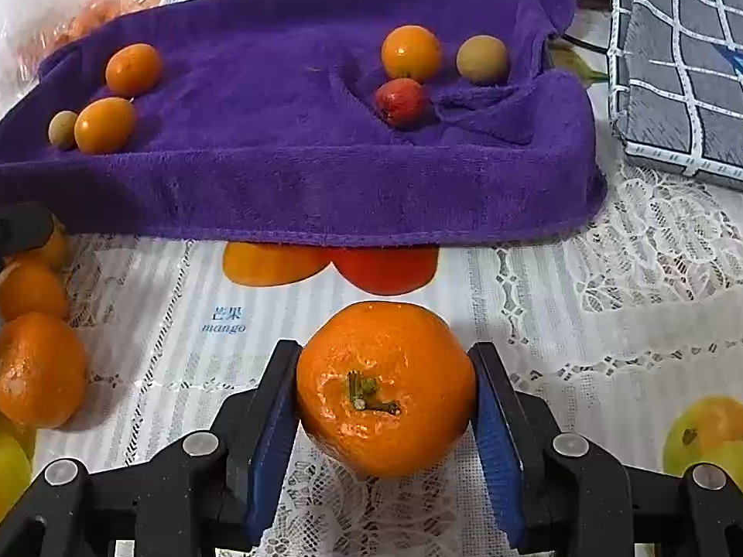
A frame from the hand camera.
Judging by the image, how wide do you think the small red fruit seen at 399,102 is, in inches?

around 0.9in

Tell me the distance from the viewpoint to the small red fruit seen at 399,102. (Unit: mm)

around 206mm

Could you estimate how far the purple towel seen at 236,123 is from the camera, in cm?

around 23.9cm

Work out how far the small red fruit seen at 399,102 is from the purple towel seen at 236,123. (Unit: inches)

around 3.6in

